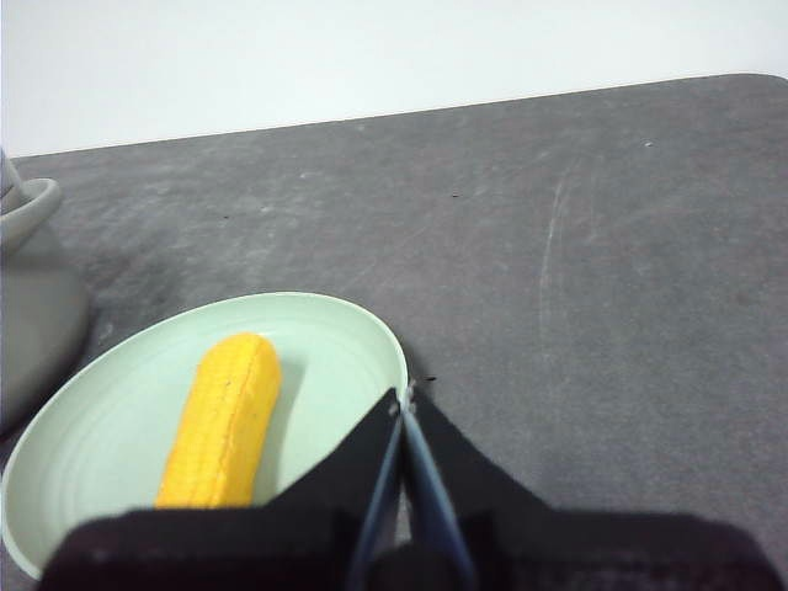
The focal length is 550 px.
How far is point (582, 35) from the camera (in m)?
0.676
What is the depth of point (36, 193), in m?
0.311
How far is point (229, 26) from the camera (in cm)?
71.9
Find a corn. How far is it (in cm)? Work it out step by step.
Pixel: (217, 450)
Endpoints: (183, 413), (264, 438)
Size in pixels = √((264 - 183)² + (438 - 413)²) = 85 px
Physical size ≈ 4.0 cm
Distance = focal length × physical size / size in pixels = 550 × 4.0 / 85 = 25.9 cm
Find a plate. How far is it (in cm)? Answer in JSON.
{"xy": [89, 458], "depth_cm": 29.2}
